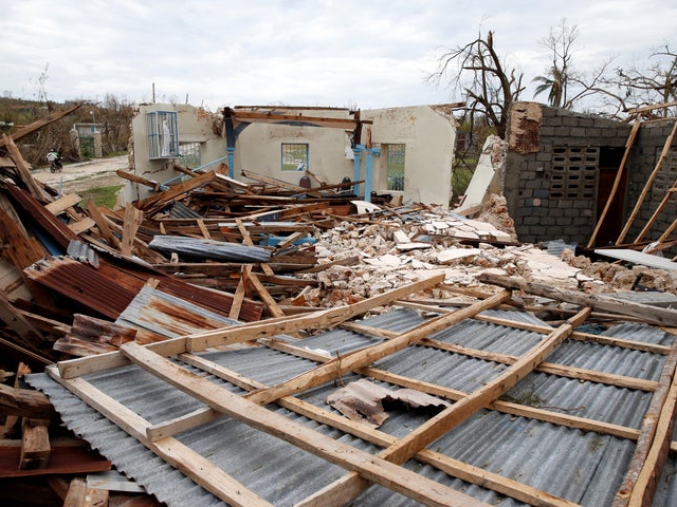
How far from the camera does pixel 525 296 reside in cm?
637

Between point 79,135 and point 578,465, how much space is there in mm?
34092

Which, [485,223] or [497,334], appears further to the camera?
[485,223]

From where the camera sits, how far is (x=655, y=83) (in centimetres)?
2281

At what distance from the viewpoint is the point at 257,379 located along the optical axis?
3.43 metres

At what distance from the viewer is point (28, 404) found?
2748 millimetres

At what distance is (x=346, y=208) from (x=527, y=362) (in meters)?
12.0

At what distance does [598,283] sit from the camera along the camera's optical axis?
338 inches

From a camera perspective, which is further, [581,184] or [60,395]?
[581,184]

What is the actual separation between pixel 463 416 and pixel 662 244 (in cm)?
990

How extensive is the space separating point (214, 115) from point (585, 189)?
12.4m

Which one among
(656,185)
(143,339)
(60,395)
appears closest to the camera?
(60,395)

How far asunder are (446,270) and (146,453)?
7677 millimetres

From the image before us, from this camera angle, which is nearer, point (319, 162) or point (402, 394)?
point (402, 394)

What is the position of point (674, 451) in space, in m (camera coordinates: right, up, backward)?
(1.63, -0.97, -2.58)

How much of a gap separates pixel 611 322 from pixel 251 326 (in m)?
3.46

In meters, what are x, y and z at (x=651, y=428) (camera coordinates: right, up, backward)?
(1.54, -0.86, -2.61)

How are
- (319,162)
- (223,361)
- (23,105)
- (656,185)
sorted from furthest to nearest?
(23,105) > (319,162) > (656,185) > (223,361)

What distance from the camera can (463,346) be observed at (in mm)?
4126

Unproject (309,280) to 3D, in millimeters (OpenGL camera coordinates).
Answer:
(-463, -428, -8320)

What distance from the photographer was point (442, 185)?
56.4 feet

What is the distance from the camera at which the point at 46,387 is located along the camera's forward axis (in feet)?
9.87

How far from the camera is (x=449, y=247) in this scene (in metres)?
11.5
